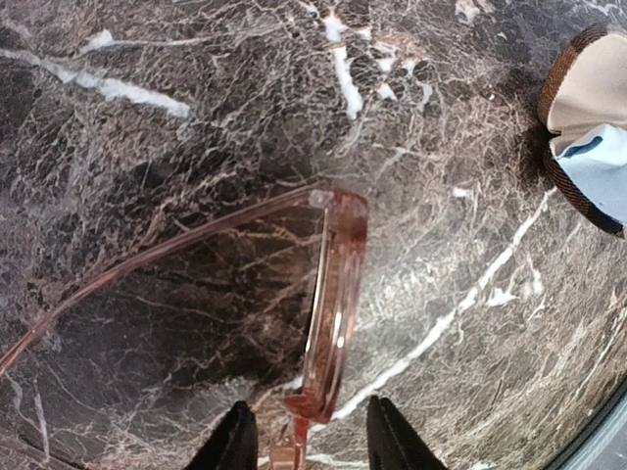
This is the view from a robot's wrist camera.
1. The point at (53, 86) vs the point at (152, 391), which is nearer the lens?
The point at (53, 86).
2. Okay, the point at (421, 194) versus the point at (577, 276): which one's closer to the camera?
The point at (421, 194).
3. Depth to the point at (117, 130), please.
9.0 cm.
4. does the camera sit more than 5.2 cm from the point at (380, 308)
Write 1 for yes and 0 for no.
1
